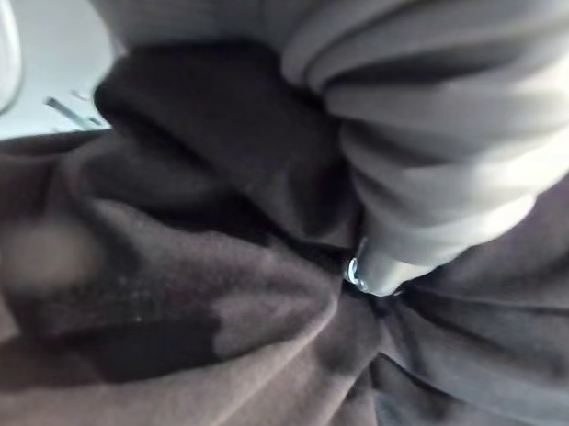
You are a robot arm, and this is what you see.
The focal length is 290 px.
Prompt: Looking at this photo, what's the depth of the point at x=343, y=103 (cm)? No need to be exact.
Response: 6 centimeters

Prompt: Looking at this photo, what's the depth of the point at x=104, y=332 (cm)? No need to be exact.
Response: 6 centimeters

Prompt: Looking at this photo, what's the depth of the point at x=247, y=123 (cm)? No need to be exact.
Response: 8 centimeters

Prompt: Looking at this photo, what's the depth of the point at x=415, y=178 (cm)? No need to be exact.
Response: 6 centimeters

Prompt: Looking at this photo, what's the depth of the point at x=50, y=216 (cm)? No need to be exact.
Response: 7 centimeters

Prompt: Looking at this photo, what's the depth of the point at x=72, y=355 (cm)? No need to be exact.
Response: 6 centimeters

